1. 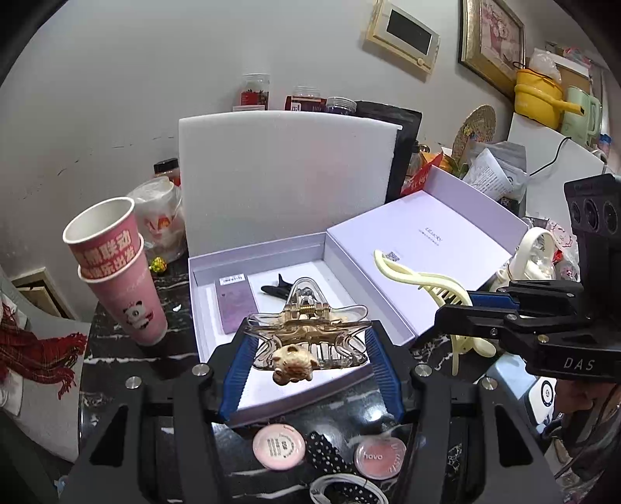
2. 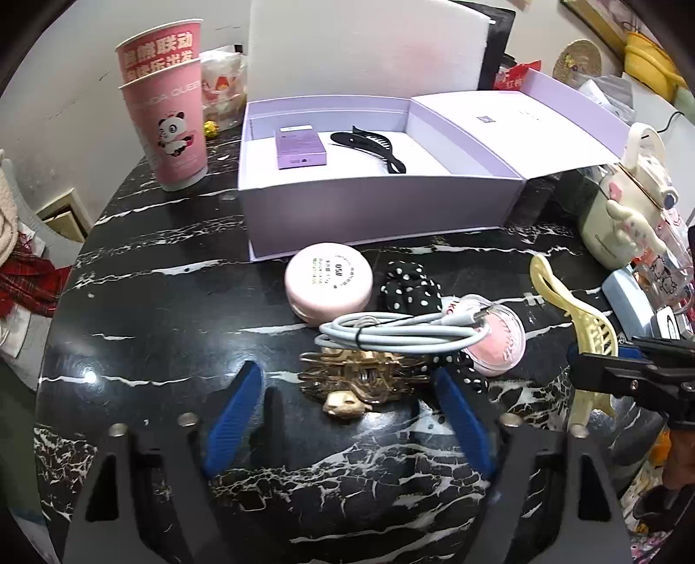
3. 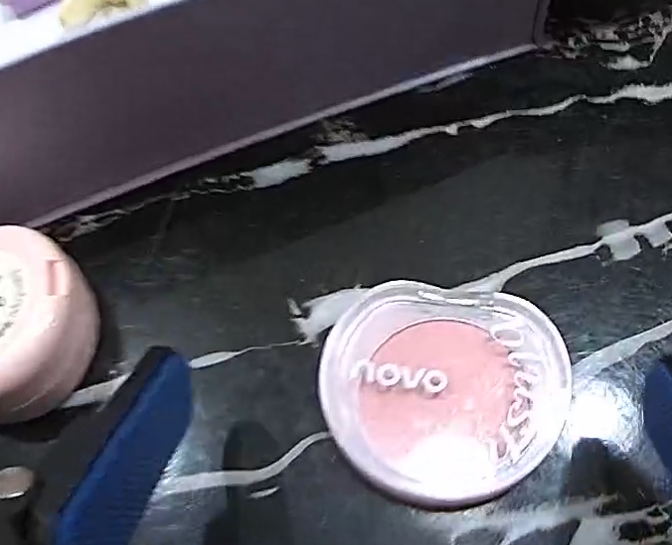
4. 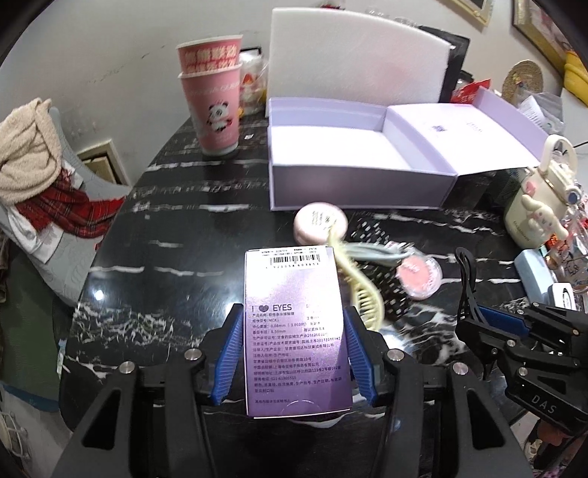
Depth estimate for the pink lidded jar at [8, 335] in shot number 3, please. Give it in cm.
12.8 centimetres.

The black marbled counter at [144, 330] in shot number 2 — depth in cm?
13.5 centimetres.

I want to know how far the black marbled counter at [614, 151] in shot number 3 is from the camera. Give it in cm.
16.9 centimetres.

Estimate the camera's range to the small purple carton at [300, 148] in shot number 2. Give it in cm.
24.0 centimetres.

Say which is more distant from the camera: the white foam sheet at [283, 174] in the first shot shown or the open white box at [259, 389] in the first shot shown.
The white foam sheet.

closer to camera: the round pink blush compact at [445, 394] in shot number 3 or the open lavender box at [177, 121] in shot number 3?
The round pink blush compact.

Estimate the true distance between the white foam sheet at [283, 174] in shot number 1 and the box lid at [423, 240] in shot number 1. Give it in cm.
23.2 centimetres.

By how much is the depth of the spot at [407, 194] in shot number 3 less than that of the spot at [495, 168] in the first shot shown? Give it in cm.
20.9 centimetres.

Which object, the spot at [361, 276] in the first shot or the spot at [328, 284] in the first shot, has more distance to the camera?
The spot at [328, 284] in the first shot.

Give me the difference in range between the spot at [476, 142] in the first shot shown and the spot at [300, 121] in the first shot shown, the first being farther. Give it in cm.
15.8 centimetres.

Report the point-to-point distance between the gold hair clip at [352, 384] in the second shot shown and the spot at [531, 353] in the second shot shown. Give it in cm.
13.1 centimetres.

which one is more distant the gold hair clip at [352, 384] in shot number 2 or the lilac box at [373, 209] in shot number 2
The lilac box.

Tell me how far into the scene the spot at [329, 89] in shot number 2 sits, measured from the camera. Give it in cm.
28.8 centimetres.

